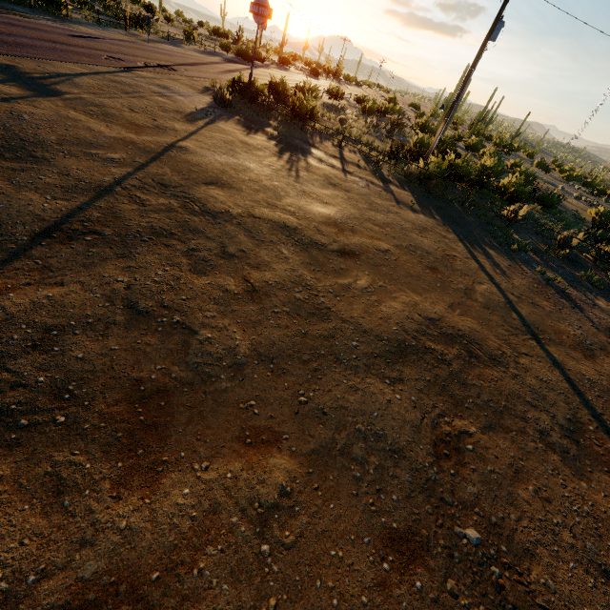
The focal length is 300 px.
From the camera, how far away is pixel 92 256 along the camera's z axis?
16.8 ft

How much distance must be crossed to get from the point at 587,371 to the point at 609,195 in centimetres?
7071

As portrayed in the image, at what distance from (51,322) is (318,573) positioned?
4.30m

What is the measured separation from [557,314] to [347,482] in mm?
9303

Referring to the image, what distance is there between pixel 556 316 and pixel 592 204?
3799cm

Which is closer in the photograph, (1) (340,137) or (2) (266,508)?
(2) (266,508)

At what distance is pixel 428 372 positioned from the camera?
5.50 meters

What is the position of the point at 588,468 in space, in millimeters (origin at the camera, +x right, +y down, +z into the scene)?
(4623, 2665, 4973)

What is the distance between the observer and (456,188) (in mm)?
19234

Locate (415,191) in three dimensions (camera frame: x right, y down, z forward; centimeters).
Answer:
(535, -553, 1481)

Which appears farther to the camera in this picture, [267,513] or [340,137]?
[340,137]

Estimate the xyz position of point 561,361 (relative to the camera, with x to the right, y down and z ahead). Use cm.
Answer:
(606, 134, 720)

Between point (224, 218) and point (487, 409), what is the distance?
6.67m

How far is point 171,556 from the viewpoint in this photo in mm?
2701

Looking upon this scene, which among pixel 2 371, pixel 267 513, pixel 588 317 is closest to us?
pixel 267 513

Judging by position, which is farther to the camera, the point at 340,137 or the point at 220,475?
the point at 340,137

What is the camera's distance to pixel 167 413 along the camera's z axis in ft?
11.9

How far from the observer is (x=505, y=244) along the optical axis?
1321 cm

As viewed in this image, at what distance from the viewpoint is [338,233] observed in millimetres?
8570

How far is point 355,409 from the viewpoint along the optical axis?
4418mm

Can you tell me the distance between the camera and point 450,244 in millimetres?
11000

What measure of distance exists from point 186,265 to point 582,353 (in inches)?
389

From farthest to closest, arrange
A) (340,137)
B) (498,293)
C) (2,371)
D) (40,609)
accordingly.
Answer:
(340,137), (498,293), (2,371), (40,609)
